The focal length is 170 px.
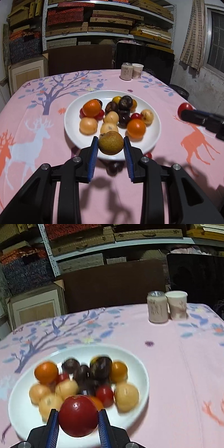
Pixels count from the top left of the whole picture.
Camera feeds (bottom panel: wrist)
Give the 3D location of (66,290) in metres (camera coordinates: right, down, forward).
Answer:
(-0.373, -0.400, 1.405)

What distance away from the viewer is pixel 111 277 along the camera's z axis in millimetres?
1325

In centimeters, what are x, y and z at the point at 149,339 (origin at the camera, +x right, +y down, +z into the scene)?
(10.0, 0.7, 45.3)

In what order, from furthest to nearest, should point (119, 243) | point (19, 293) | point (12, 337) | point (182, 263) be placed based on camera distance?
point (19, 293)
point (119, 243)
point (182, 263)
point (12, 337)

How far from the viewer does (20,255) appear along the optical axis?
1446mm

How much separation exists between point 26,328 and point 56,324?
0.15 m

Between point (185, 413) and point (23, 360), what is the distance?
17.28 inches

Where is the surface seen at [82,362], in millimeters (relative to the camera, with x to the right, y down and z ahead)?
(-66, 60, 377)

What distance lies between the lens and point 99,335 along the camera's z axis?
1.690 feet

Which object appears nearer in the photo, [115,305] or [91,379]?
[91,379]

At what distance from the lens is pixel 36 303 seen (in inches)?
56.45

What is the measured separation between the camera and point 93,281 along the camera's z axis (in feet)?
4.44

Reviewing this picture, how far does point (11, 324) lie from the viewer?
1.50 meters

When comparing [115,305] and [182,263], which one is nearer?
[182,263]

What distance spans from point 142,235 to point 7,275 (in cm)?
135.5

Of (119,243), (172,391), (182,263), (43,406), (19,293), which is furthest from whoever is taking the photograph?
(19,293)

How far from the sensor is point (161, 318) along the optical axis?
52.1 cm

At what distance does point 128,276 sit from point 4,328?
4.258 feet

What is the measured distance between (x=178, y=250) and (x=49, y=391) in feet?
4.50

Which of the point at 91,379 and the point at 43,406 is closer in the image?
the point at 43,406

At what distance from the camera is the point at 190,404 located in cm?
24.6

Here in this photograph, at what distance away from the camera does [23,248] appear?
4.821ft

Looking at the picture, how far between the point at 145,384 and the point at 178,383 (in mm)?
79
